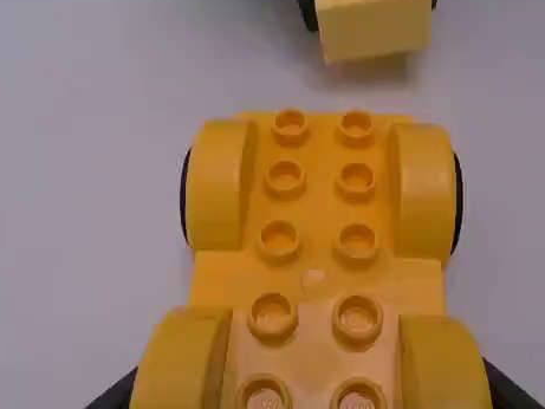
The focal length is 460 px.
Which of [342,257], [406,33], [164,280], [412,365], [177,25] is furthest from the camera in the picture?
[177,25]

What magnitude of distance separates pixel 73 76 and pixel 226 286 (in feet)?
0.352

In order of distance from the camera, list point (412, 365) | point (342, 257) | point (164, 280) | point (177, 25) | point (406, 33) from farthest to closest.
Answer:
point (177, 25), point (406, 33), point (164, 280), point (342, 257), point (412, 365)

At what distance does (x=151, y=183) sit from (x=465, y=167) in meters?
0.089

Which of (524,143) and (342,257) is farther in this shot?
(524,143)

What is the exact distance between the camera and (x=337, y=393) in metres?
0.077

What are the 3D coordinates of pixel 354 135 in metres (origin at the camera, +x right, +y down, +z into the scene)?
(0.019, -0.016, 0.108)

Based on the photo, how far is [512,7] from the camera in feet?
0.548

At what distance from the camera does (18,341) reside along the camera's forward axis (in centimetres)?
11.0

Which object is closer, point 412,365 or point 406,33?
point 412,365

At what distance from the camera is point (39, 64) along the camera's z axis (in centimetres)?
16.6

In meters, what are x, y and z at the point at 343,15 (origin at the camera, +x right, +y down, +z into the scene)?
(0.021, -0.055, 0.134)

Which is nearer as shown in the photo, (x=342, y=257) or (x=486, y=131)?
(x=342, y=257)

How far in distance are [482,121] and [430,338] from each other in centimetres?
8.8

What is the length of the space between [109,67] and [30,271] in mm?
76

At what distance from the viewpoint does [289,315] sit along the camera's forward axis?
0.087m

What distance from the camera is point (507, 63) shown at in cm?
15.1

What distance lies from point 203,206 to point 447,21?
0.123 metres

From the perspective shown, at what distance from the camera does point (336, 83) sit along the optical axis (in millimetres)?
151

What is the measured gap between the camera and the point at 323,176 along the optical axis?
106mm

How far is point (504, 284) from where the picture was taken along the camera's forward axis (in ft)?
0.350

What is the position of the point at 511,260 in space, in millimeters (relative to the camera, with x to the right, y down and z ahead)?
(60, 14, 110)

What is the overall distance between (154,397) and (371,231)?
0.051 m
